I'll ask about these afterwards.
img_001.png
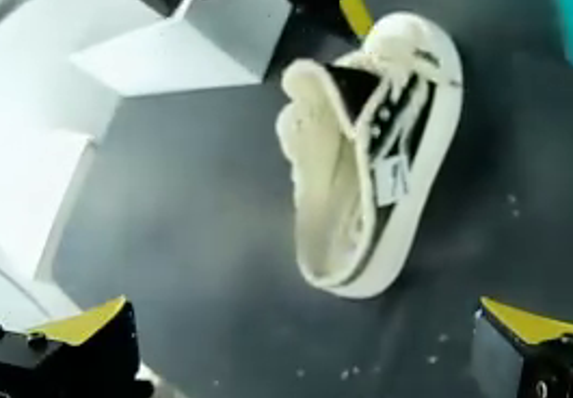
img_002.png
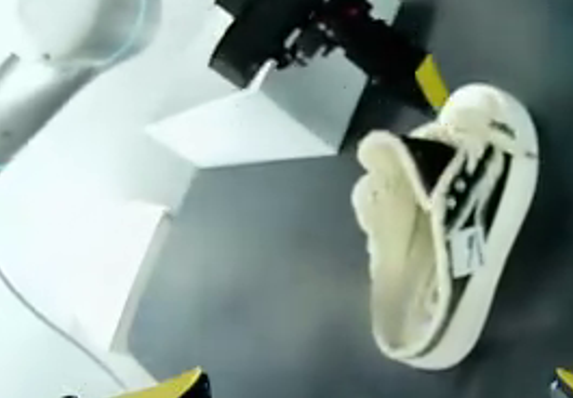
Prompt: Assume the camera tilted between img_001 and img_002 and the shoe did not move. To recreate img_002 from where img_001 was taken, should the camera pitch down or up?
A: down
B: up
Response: B

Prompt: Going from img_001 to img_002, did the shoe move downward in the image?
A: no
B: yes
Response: B

